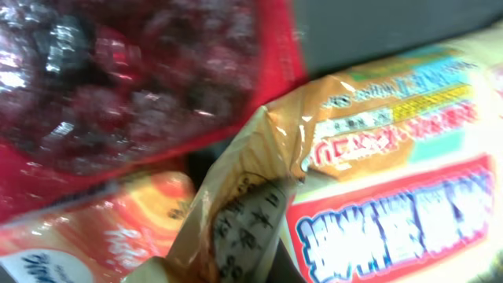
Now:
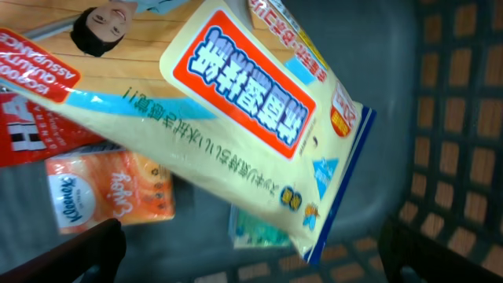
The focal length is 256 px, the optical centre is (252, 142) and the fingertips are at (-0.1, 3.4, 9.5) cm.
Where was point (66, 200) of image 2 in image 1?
[42, 281]
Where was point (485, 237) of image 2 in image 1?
out of view
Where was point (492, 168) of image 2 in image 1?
out of view
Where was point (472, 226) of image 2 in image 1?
out of view
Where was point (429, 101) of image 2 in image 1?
out of view
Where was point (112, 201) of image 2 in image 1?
[117, 266]
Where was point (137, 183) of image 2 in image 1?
[150, 236]
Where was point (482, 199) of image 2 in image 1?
out of view
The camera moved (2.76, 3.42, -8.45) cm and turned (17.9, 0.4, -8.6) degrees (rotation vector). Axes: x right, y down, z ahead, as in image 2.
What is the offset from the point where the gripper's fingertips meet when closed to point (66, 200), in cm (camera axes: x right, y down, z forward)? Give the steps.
Same point in image 1: (42, 281)
Lens distortion: small
With the camera's turn undone = (42, 281) rotated by (-17.9, -0.4, 8.6) degrees = (-43, 365)
Disparity in y = 365 - 200 = 165 px
Pixels from centre = 365 - 142 = 223 px
Depth = (focal length × move down - pixels from centre × move ahead) / disparity = (256 × 3.42 - 223 × (-8.45)) / 165 = (875.52 - (-1884.35)) / 165 = 2759.87 / 165 = 16.7 cm
Right of the camera ≈ -12.3 cm
Down from the camera ≈ 3.8 cm
From the fingertips = (right, down, depth) - fingertips = (-12.3, 3.8, 16.7) - (-0.1, 3.4, 9.5) = (-12.2, 0.4, 7.2) cm
Is that point where the fingertips would close? no
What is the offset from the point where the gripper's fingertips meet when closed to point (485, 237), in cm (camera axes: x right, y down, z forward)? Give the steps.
Same point in image 1: out of view, so can't triangulate
Depth by eye ≈ 18.0 cm
Right of the camera ≈ 16.6 cm
Down from the camera ≈ 6.8 cm
From the fingertips = (right, down, depth) - fingertips = (16.6, 6.8, 18.0) - (-0.1, 3.4, 9.5) = (16.7, 3.4, 8.5) cm
Is that point where the fingertips would close? no
